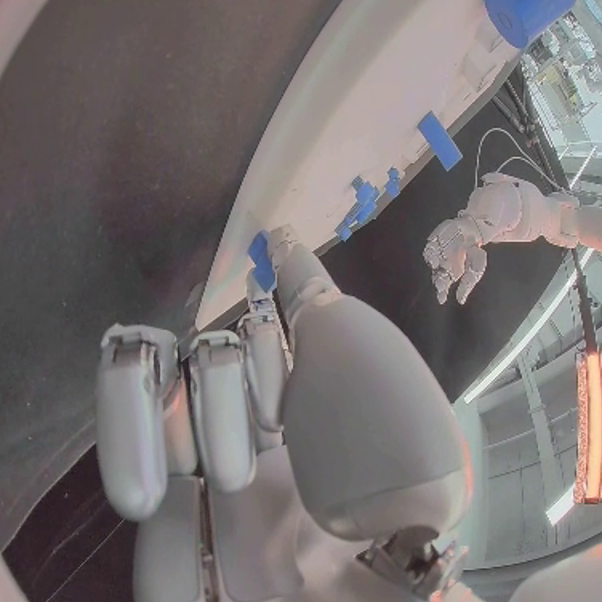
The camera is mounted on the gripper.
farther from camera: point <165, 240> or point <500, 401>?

point <500, 401>

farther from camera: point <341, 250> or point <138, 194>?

point <341, 250>

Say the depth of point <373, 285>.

43.1 inches

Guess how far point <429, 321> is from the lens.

42.6 inches

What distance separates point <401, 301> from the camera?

42.9 inches

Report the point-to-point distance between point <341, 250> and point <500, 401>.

116.7 inches

